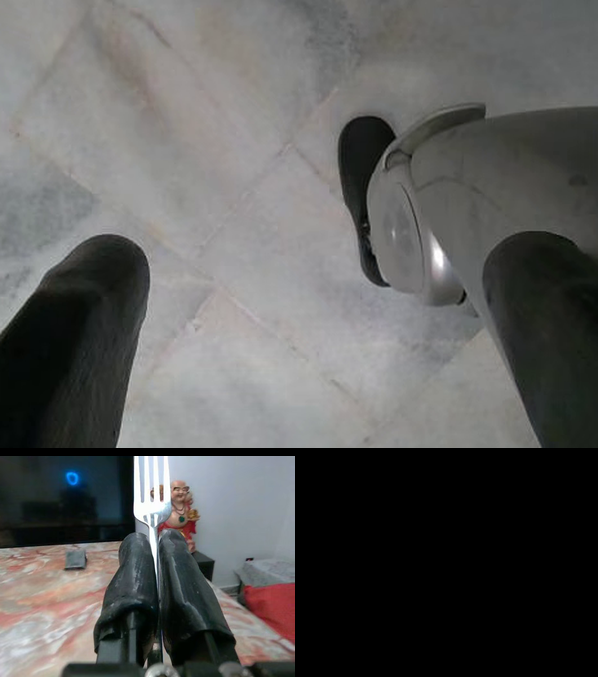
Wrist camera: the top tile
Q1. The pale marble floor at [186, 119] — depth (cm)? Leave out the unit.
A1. 58.0

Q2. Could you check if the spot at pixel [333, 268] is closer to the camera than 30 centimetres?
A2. no

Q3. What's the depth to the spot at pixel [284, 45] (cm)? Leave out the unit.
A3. 56.1

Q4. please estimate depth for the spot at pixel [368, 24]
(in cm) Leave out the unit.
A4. 55.3

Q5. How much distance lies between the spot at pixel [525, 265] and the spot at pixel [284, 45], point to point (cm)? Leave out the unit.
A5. 51.3

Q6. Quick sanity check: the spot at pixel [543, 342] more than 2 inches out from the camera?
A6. yes

